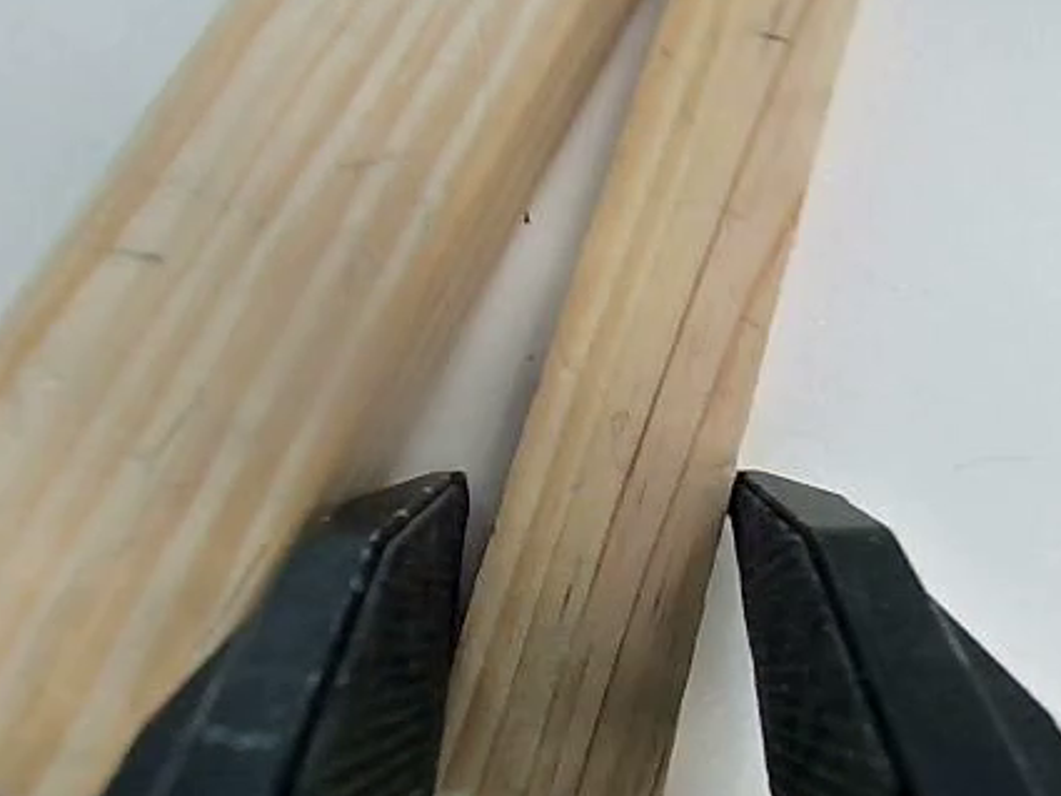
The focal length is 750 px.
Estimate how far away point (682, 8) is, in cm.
11.0
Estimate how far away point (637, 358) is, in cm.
9.8
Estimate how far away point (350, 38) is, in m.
0.10
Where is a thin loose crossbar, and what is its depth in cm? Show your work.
Location: (670, 270)
Edges: (567, 295), (765, 345)
Size in the image = √((765 - 567)² + (345 - 295)²) = 204 px
Actual size ≈ 2.7 cm
Depth = focal length · actual size / size in the image = 750 · 2.7 / 204 = 9.9 cm
